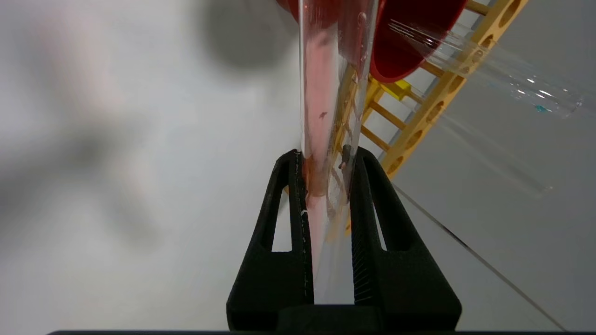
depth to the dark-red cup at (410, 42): 0.175 meters.
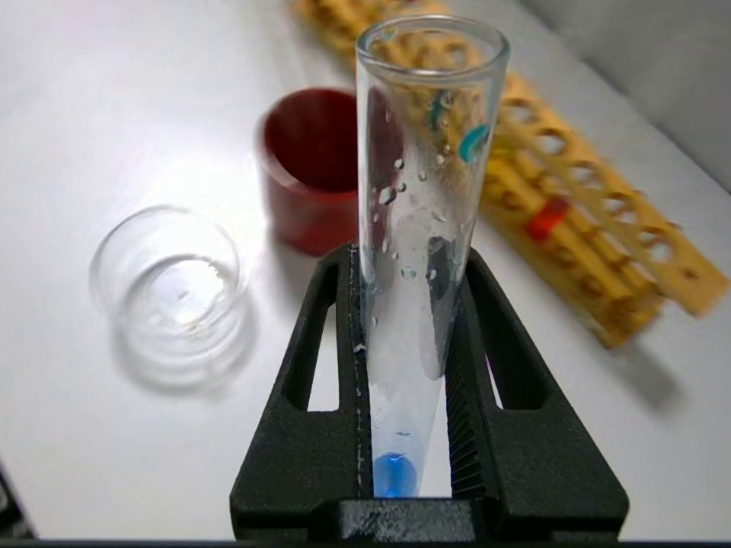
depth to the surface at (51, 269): 0.316 meters.
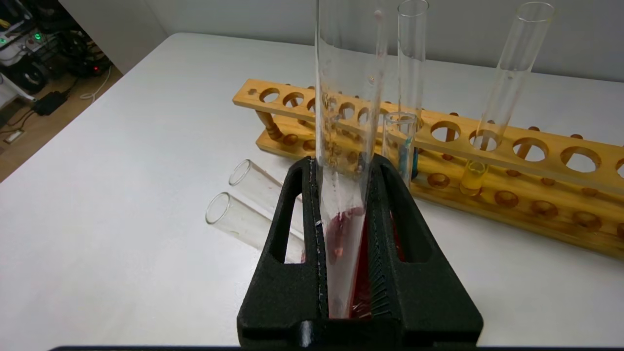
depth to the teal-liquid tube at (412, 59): 0.208 meters.
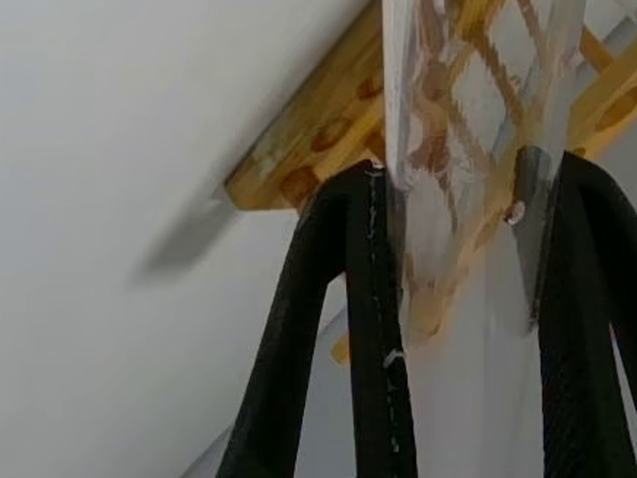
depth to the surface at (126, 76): 0.286 meters.
